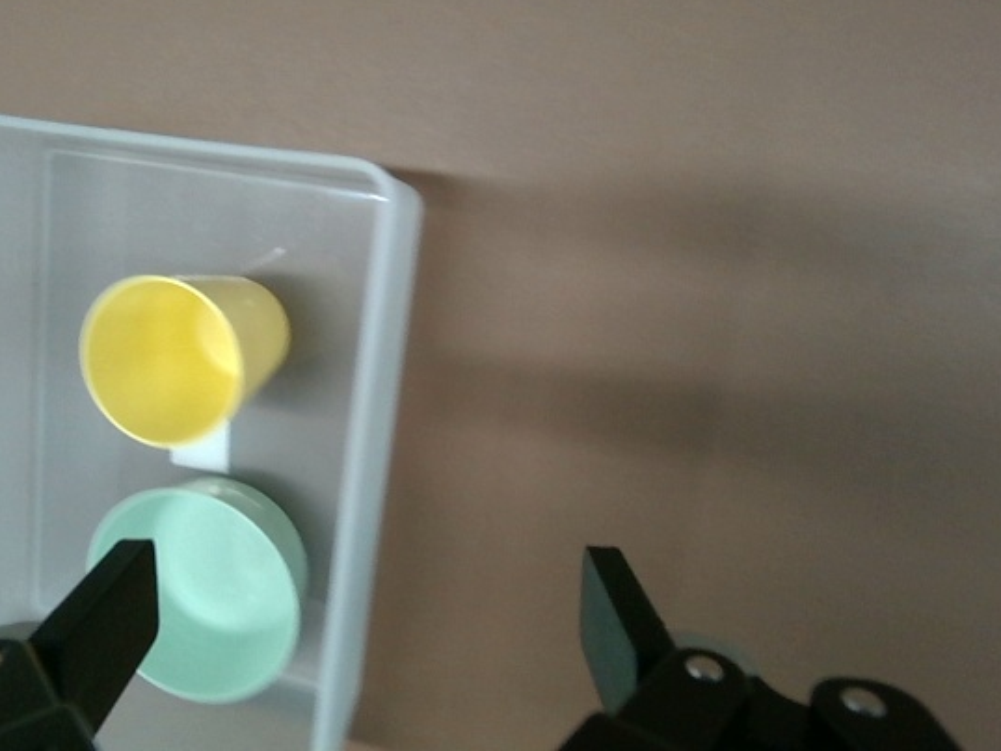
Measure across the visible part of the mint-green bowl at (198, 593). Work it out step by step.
Actual size ≈ 11.9 cm
Opposite edges: (162, 487), (260, 689)
Size in the image = sqrt((260 - 162)^2 + (689 - 487)^2) = 225 px
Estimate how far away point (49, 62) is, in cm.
39.4
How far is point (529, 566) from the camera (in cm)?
38.3
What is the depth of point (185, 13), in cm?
37.3
